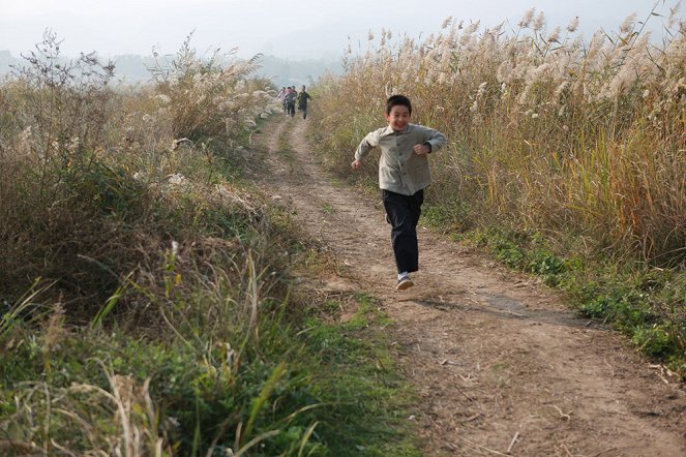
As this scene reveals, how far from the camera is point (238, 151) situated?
42.6 ft

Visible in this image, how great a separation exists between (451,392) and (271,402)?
4.03ft

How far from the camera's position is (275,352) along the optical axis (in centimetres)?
362

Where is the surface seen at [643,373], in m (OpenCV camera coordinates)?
(1.87, 0.90, 4.11)

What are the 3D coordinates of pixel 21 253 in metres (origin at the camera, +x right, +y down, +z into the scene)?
(-2.21, 0.17, 4.55)

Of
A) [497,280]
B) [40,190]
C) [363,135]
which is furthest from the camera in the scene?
[363,135]

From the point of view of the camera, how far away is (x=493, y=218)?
716 centimetres

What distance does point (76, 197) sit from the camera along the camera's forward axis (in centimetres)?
517

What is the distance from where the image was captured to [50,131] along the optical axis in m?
5.18

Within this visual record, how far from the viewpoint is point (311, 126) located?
2014cm

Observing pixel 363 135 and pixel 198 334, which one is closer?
pixel 198 334

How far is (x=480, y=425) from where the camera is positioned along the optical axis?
3.52m

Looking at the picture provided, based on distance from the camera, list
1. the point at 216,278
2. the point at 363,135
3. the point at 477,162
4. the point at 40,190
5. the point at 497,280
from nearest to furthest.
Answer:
the point at 216,278 < the point at 40,190 < the point at 497,280 < the point at 477,162 < the point at 363,135

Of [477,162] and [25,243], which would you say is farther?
[477,162]

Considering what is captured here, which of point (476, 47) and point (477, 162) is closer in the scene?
point (477, 162)

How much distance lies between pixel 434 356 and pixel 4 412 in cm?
251

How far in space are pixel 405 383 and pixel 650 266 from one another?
2.65 m

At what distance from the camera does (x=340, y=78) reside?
58.7 ft

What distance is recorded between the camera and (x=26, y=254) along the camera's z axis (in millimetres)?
4598

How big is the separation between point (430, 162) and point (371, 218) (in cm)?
118

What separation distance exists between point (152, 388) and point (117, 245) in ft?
6.86

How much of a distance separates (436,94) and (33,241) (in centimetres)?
654

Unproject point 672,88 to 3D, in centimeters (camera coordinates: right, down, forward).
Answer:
(298, -127, 598)
